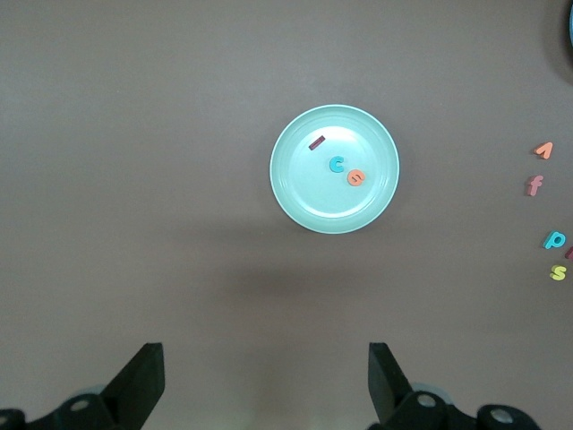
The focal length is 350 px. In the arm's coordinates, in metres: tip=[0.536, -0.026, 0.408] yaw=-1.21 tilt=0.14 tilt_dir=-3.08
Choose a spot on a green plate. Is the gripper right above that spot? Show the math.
Green plate: at (291, 193)
Spot straight below the gripper: (293, 202)
Offset right in the image: about -0.002 m
Offset up in the image: about 0.014 m
Image right, in the arm's axes = (cos(yaw), sin(yaw)) = (cos(-1.21), sin(-1.21)) = (0.353, -0.936)
Image up, in the arm's axes = (-sin(yaw), cos(yaw)) = (0.936, 0.353)
Move = offset right * image right + offset up * image up = -0.002 * (0.353, -0.936) + 0.014 * (0.936, 0.353) = (0.012, 0.007) m
Target = tip + move = (0.536, -0.026) + (0.012, 0.007) = (0.548, -0.019) m
Distance to move = sqrt(0.012^2 + 0.007^2) = 0.014 m
Lined up (within 0.02 m)? 0.014 < 0.02, so yes
